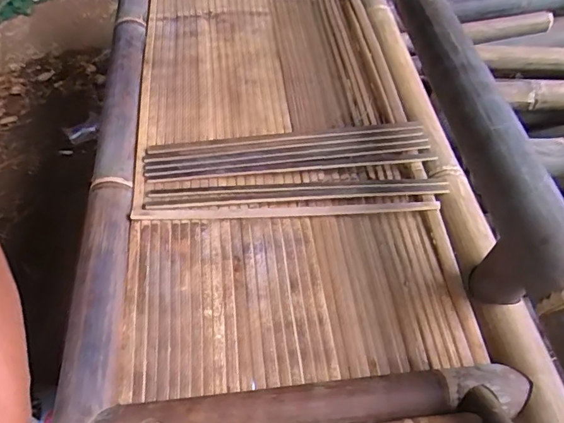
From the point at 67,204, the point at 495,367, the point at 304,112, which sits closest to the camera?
the point at 495,367

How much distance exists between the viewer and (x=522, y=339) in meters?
0.555

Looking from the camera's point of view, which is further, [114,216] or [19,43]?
[19,43]

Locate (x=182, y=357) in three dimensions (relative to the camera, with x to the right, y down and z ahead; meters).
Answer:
(-0.120, 0.177, 0.564)

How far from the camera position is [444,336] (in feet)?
1.930

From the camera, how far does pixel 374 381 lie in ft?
1.770

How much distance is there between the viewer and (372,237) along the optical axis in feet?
2.174

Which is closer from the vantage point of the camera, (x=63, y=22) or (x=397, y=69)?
(x=397, y=69)

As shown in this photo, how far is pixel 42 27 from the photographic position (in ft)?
4.860

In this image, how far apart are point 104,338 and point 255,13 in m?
0.701

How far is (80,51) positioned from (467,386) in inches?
54.88

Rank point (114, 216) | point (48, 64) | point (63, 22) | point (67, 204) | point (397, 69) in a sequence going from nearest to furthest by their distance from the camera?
1. point (114, 216)
2. point (397, 69)
3. point (67, 204)
4. point (48, 64)
5. point (63, 22)

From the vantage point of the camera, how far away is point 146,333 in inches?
22.81

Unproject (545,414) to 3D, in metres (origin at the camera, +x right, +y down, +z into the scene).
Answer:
(0.287, 0.221, 0.508)

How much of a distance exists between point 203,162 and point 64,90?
0.778m

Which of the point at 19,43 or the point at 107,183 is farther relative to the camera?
the point at 19,43

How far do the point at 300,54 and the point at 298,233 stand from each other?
40.4 cm

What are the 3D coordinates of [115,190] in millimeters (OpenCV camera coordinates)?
(-245, -30, 686)

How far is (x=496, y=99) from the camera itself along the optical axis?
0.572 m

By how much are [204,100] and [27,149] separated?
25.34 inches

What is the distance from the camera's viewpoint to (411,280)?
0.633 m

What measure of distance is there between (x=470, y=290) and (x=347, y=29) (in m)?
0.612

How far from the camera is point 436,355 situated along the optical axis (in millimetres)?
572
